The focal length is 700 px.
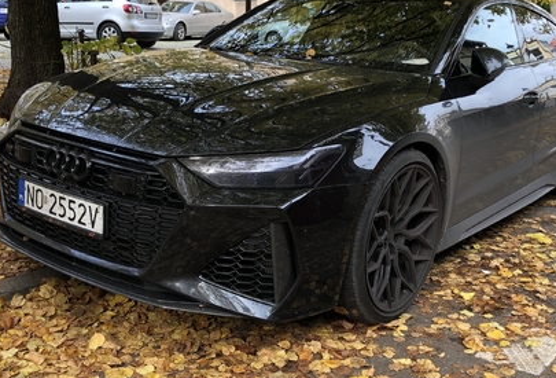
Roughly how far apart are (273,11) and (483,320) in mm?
2310

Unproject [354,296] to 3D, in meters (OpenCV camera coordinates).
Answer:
(0.32, 0.45, 2.92)

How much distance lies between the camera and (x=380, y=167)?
289 centimetres

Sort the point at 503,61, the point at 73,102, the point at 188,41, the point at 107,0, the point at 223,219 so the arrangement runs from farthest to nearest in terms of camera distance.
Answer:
the point at 188,41 > the point at 107,0 > the point at 503,61 > the point at 73,102 > the point at 223,219

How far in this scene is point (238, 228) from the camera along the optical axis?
2.58 m

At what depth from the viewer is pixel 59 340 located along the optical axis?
301cm

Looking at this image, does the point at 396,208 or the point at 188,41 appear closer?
the point at 396,208

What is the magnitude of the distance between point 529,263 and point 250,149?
2.27m

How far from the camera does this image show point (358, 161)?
2.79 m

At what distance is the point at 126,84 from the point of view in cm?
315

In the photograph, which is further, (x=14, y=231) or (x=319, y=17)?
(x=319, y=17)

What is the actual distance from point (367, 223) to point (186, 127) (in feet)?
2.72

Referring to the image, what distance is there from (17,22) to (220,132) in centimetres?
447

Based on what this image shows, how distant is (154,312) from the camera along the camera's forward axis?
3.26 m

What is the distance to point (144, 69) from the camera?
3420mm

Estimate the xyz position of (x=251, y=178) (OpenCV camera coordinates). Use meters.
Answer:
(-0.10, -0.04, 2.57)

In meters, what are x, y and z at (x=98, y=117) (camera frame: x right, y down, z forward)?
(-0.74, -0.30, 2.86)

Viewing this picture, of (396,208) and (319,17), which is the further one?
(319,17)

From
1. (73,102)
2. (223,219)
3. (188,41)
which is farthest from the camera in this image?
(188,41)

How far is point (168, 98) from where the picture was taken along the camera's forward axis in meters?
2.93

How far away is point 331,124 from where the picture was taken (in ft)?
9.15

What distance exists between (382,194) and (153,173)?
3.14 ft

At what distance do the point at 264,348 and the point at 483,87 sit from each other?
6.00 ft
